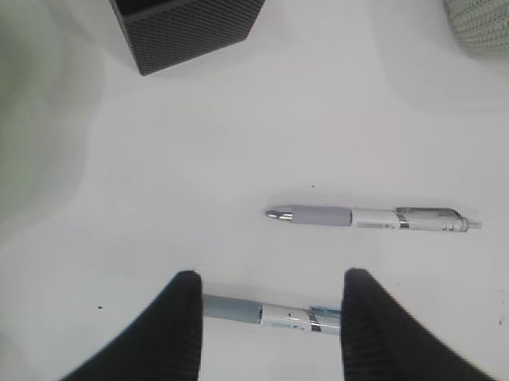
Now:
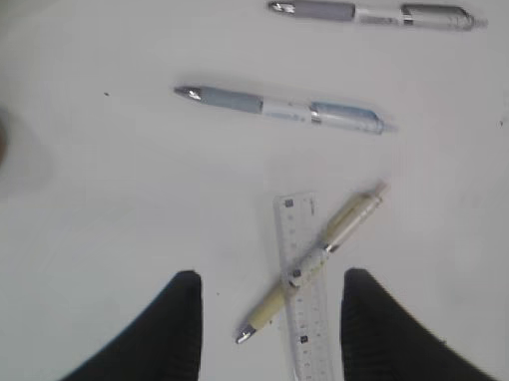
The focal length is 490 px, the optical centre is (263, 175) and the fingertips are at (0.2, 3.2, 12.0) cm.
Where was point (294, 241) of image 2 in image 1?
out of view
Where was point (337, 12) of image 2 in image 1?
[335, 218]
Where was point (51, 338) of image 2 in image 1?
out of view
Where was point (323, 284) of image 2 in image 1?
out of view
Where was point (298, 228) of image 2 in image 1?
out of view
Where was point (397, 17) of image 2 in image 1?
[394, 224]
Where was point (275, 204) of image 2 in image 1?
out of view
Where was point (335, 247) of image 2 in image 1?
out of view
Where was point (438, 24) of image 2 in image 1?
[433, 228]
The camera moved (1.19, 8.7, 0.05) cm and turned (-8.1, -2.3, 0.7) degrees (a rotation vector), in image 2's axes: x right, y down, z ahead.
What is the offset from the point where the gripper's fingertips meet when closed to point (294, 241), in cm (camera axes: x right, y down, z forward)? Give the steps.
Match in image 1: out of view, so can't triangulate
Depth ≈ 32.7 cm
Right of the camera = (x − centre x) × depth ÷ focal length = (294 − 263) × 32.7 ÷ 490 = 2.1 cm
Down from the camera = (y − centre y) × depth ÷ focal length = (241 − 175) × 32.7 ÷ 490 = 4.4 cm
Offset = (right, down, depth) − fingertips = (2.1, 4.4, 32.7) − (0.2, 3.2, 12.0) = (1.9, 1.2, 20.7) cm
Would closing now pinch that exact spot? no
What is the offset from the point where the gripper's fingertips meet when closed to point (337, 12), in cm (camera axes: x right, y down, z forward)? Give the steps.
Match in image 1: (335, 218)
Lens distortion: small
With the camera's turn undone = (335, 218) rotated by (8.1, 2.3, -0.7) degrees = (355, 148)
Shift in y = 148 − 12 = 136 px
Pixels from centre = 148 − 175 = -27 px
Depth = (focal length × move down − pixels from centre × move ahead) ÷ shift = (490 × 8.7 − (-27) × 0.05) ÷ 136 = (4263 − (-1.35)) ÷ 136 = 4264.35 ÷ 136 = 31.4 cm
Right of the camera = (x − centre x) × depth ÷ focal length = (337 − 263) × 31.4 ÷ 490 = 4.7 cm
Down from the camera = (y − centre y) × depth ÷ focal length = (12 − 175) × 31.4 ÷ 490 = -10.4 cm
Offset = (right, down, depth) − fingertips = (4.7, -10.4, 31.4) − (0.2, 3.2, 12.0) = (4.5, -13.6, 19.4) cm
Would closing now pinch that exact spot? no
